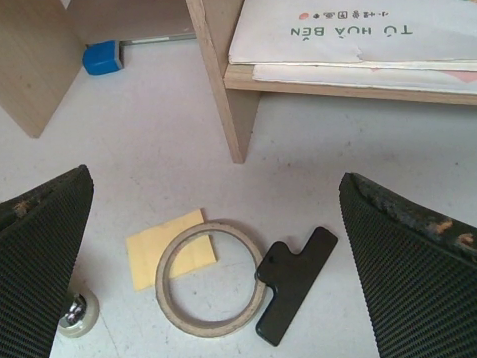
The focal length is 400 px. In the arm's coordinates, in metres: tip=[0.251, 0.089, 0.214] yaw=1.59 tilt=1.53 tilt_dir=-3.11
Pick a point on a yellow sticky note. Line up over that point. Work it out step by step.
Yellow sticky note: at (146, 246)
Where the gripper would land: (265, 312)
Offset right in the picture ≈ -0.106 m
Offset up in the picture ≈ 0.061 m
Picture right, in the arm's axes = (cos(yaw), sin(yaw)) = (cos(1.59), sin(1.59)) = (-0.019, 1.000)
Picture up, in the arm's axes = (-sin(yaw), cos(yaw)) = (-1.000, -0.019)
Move = offset right × picture right + offset up × picture up = -0.106 × (-0.019, 1.000) + 0.061 × (-1.000, -0.019) = (-0.059, -0.107) m
Target = tip + move = (0.251, 0.089) + (-0.059, -0.107) = (0.192, -0.018) m
Length of the move = √((-0.059)² + (-0.107)²) = 0.122 m
Lined up before the move (within 0.02 m)? 0.122 ≥ 0.02, so no
